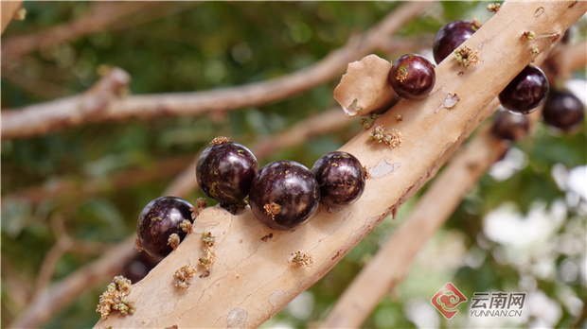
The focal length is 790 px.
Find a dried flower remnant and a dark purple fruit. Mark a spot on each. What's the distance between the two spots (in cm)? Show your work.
Dried flower remnant: pixel (115, 298), depth ≈ 27.1 cm
Dark purple fruit: pixel (284, 195), depth ≈ 26.8 cm
Difference in the image plane ≈ 6.8 cm
Depth difference = 27.1 - 26.8 = 0.3 cm
Total distance = √(difference in the image plane² + depth difference²) = √(6.8² + 0.3²) = 6.8 cm
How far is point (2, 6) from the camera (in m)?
0.343
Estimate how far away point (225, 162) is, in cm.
28.1
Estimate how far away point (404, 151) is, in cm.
29.0
